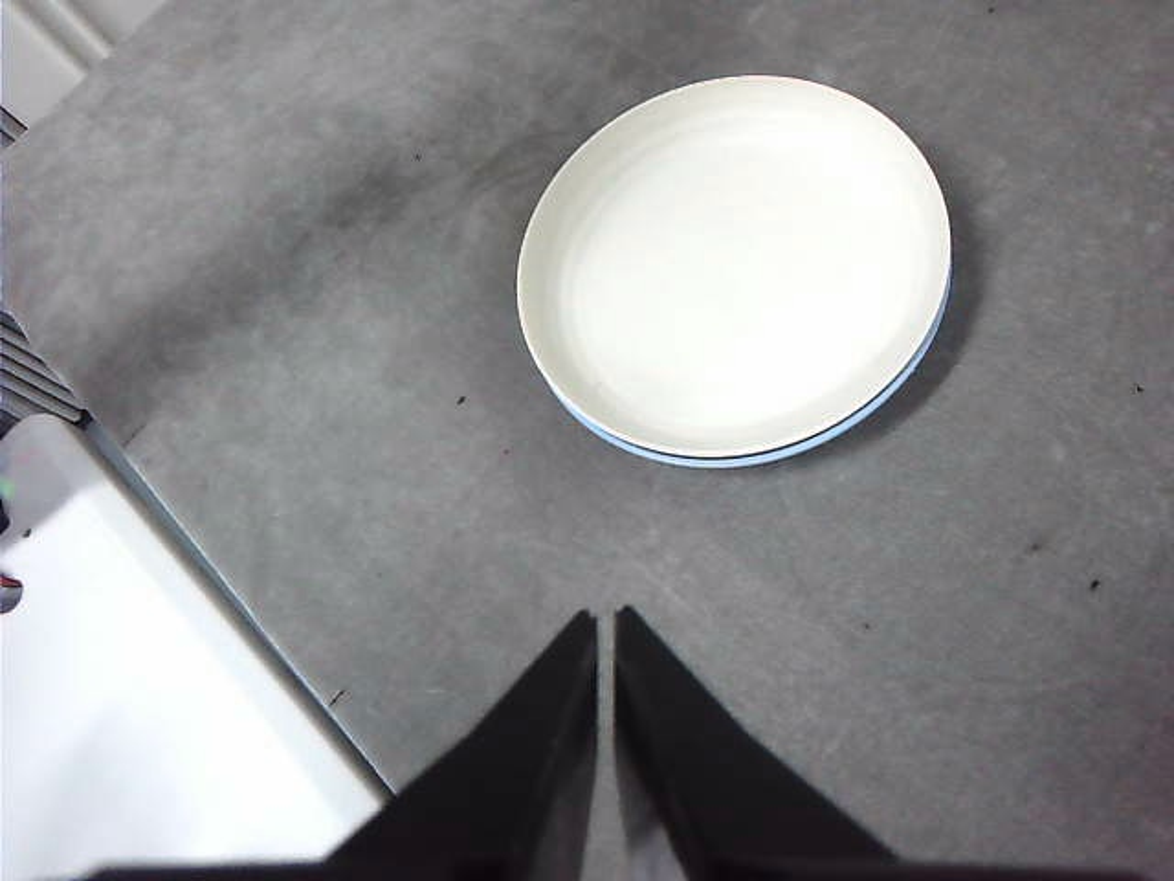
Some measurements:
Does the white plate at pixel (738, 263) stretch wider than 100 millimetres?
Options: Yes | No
Yes
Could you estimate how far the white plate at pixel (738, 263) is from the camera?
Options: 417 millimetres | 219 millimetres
417 millimetres
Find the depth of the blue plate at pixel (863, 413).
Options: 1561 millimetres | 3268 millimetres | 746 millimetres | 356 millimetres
356 millimetres
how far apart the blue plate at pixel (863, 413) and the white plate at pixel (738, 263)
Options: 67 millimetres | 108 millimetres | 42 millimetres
108 millimetres
